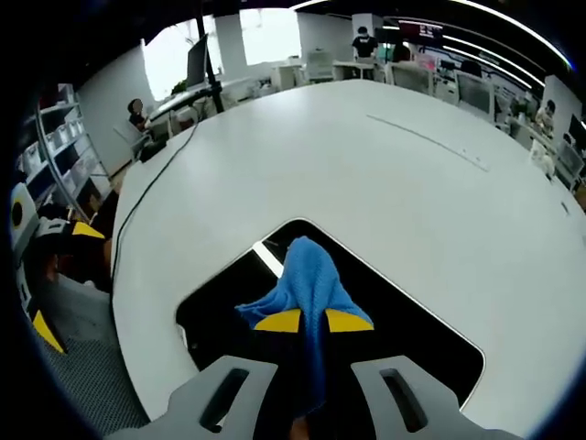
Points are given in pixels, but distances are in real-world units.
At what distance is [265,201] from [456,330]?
0.22 meters

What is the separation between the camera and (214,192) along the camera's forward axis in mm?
236

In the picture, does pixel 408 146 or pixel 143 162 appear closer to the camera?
pixel 408 146

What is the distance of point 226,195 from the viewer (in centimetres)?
22.9

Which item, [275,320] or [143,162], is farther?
[143,162]

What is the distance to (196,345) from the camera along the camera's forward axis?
0.367ft

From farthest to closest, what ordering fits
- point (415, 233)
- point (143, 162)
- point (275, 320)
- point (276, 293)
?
point (143, 162) > point (415, 233) > point (276, 293) > point (275, 320)

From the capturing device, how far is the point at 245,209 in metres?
0.21

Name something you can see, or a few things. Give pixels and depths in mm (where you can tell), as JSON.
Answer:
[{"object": "blue cloth", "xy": [307, 275], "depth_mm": 119}, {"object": "mirror", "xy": [412, 321]}, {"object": "worktop", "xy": [366, 165], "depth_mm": 242}]

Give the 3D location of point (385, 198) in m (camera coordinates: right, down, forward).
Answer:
(0.089, -0.029, 0.198)

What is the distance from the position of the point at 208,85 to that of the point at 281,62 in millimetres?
4701

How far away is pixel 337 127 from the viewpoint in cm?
33.1

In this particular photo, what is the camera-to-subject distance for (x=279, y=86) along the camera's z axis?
3.53 meters

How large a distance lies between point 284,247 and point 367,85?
2.897ft

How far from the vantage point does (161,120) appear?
1306 mm

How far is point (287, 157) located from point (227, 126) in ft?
0.88

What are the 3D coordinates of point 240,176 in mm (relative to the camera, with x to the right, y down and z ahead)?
(-88, -67, 253)

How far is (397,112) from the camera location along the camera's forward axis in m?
0.40
